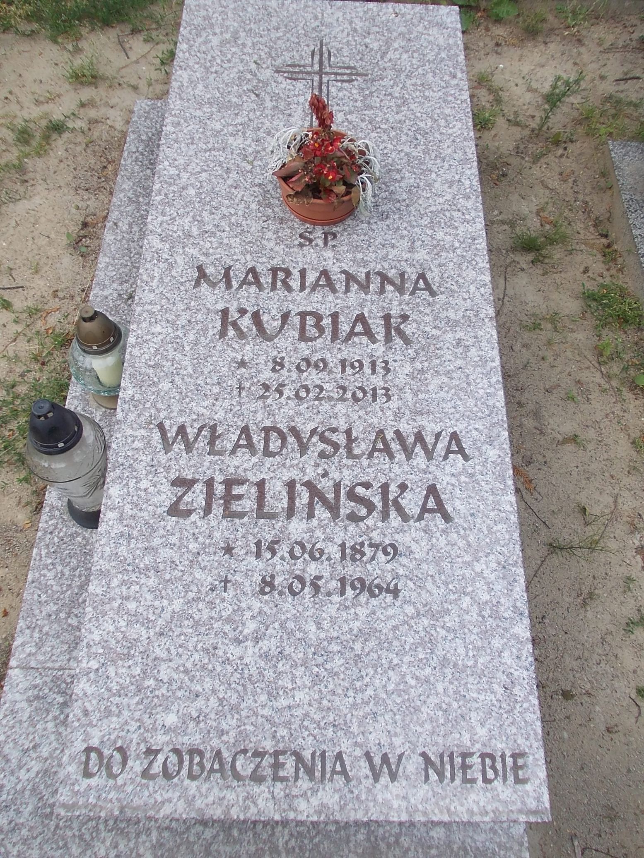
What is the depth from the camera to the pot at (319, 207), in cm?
134.9
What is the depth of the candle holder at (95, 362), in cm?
133.7
